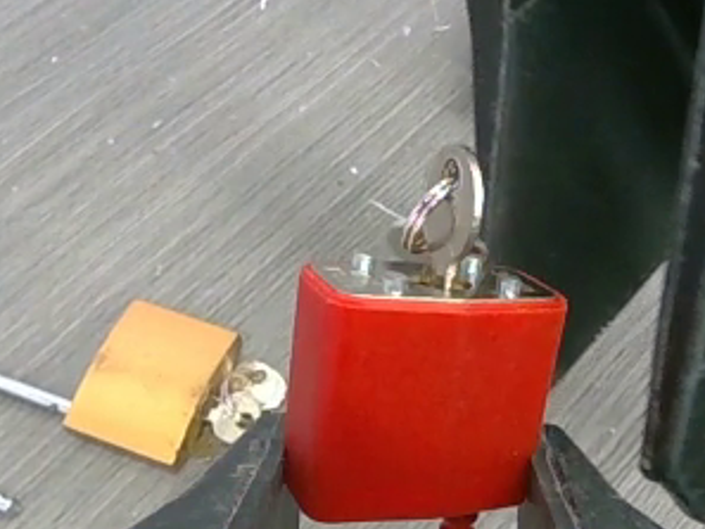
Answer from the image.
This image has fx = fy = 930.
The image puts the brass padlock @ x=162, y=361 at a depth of 34.2 centimeters.
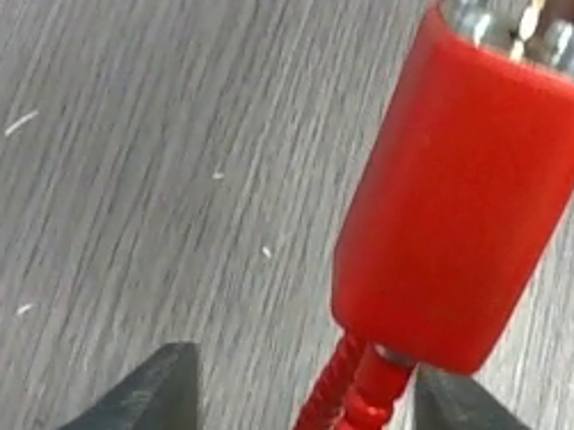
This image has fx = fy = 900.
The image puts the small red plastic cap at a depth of 7.6 centimeters.
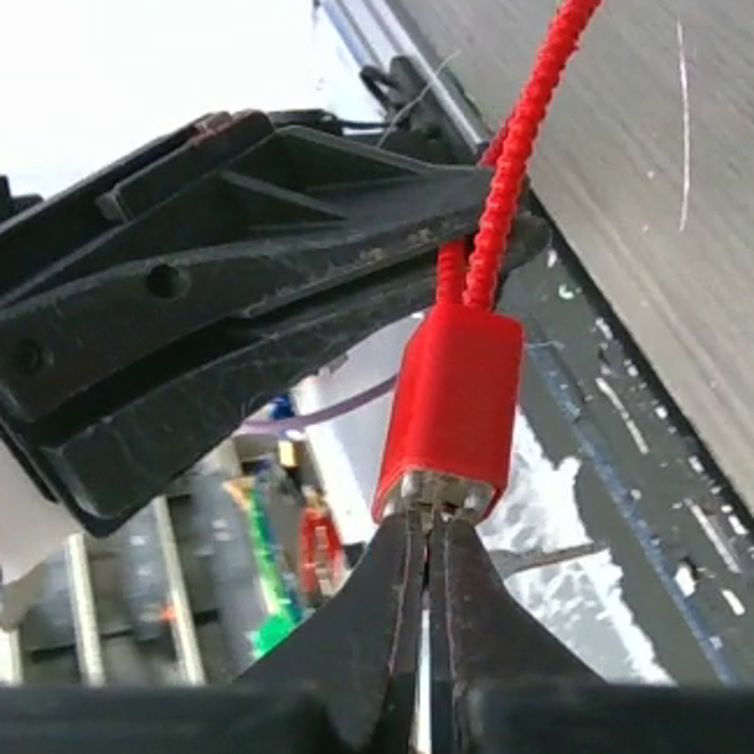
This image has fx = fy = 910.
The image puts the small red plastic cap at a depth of 14.3 centimeters.
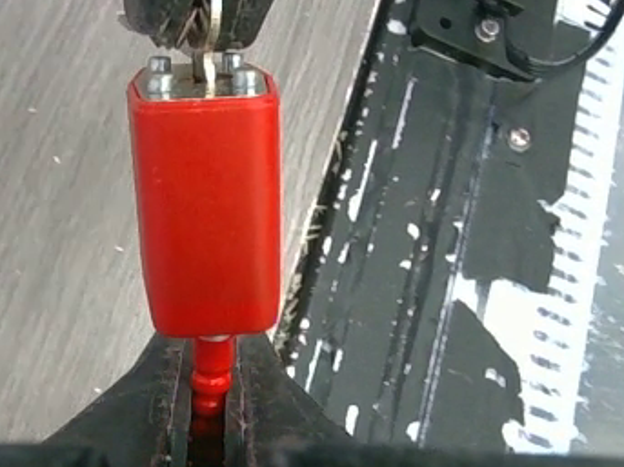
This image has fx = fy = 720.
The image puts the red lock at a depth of 8.2 centimeters.
